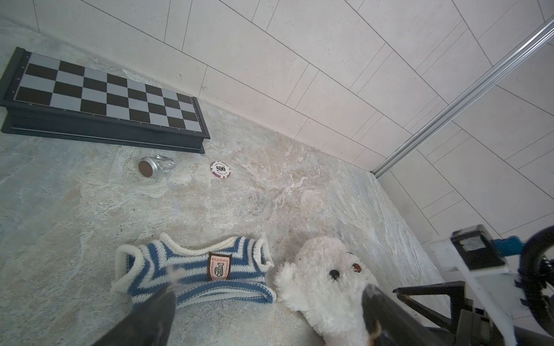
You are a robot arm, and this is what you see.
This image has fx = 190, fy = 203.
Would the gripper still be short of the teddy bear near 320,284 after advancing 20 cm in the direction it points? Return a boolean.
false
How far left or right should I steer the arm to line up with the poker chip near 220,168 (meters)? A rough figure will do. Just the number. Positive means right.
-0.09
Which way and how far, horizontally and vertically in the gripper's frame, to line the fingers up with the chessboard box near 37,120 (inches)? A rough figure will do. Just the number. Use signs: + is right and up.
(-11, 2)
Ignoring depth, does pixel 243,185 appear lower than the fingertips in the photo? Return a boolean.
false
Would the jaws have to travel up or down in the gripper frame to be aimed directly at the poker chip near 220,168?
down
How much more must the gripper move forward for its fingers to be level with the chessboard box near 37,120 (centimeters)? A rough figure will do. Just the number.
19
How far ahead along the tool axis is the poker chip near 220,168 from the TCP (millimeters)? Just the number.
292
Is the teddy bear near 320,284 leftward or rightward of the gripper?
right
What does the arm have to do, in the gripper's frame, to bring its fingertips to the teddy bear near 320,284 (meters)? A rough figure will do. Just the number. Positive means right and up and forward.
(0.07, -0.14, 0.12)
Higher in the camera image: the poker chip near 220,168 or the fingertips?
the poker chip near 220,168
